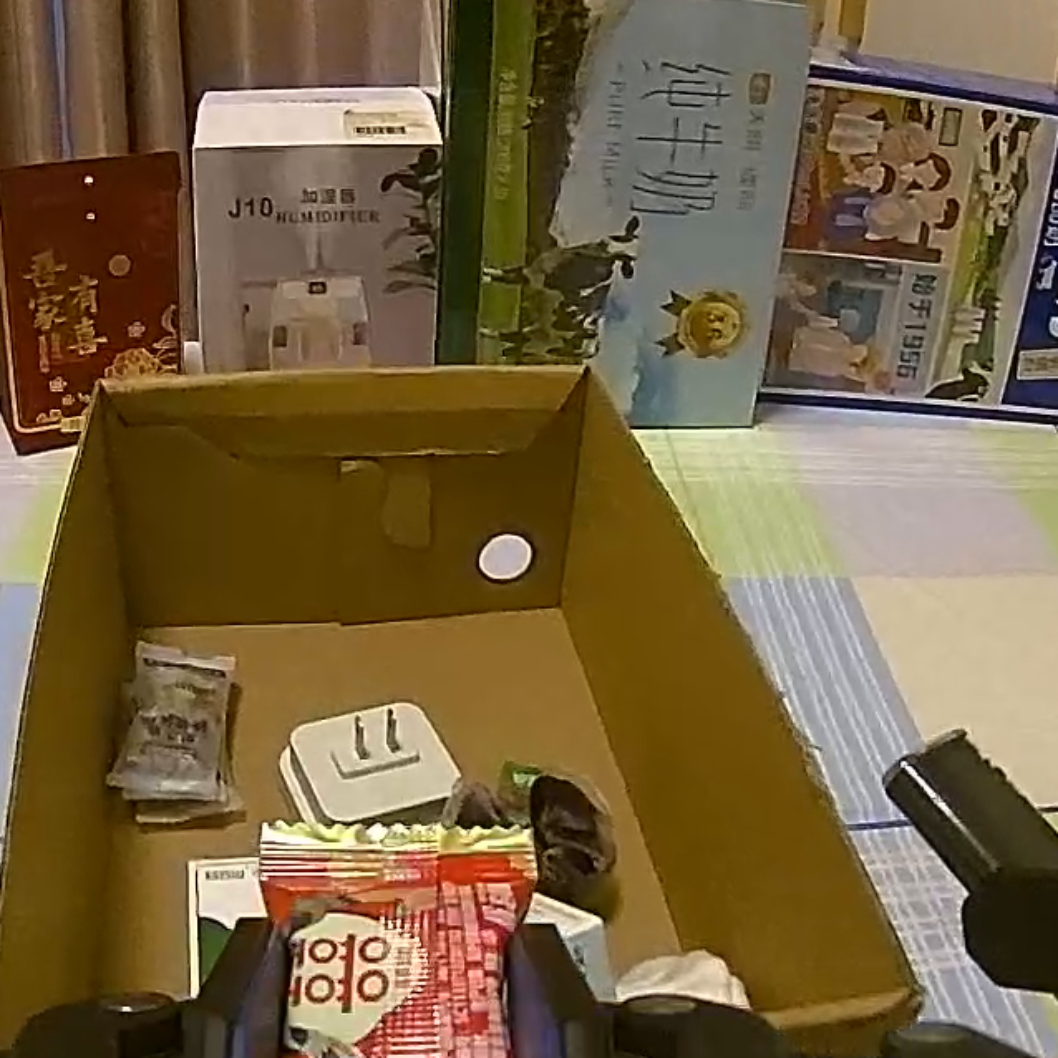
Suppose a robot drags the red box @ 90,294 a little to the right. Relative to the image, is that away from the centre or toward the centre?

toward the centre

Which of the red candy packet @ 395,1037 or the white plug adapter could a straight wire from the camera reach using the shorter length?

the red candy packet

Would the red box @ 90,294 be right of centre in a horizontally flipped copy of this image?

yes

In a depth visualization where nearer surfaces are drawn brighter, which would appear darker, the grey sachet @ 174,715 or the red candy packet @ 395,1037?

the grey sachet

